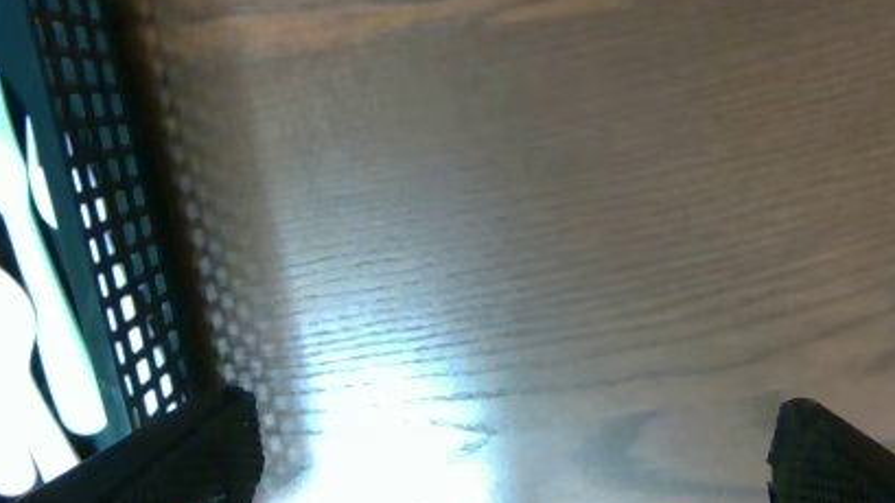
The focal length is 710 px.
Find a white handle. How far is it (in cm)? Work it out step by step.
Location: (66, 361)
Edges: (22, 201), (86, 433)
Size in pixels = sqrt((86 - 22)^2 + (433 - 201)^2) = 241 px
Physical size ≈ 10.3 cm
Distance from the camera = focal length * physical size / size in pixels = 710 * 10.3 / 241 = 30.3 cm
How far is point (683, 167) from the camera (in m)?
0.31
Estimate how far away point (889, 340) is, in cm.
31.9
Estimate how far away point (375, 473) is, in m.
0.33
